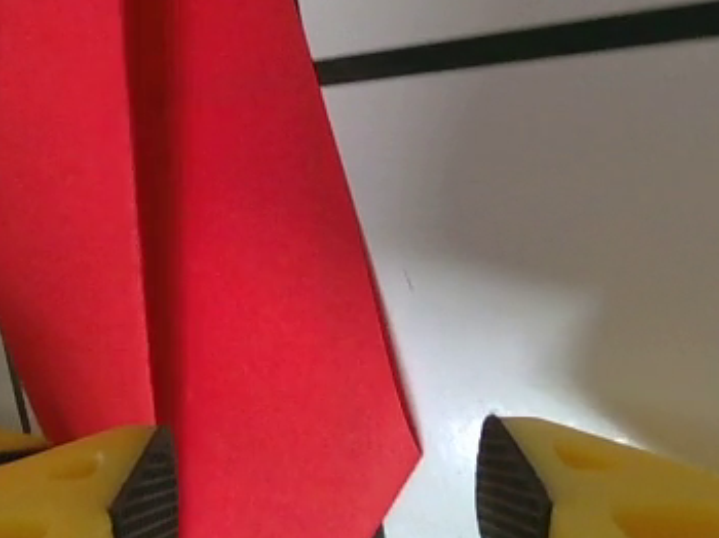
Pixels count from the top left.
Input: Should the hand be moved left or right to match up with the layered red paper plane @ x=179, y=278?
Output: Left.
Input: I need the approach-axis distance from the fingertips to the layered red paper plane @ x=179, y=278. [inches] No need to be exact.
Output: 2 inches.
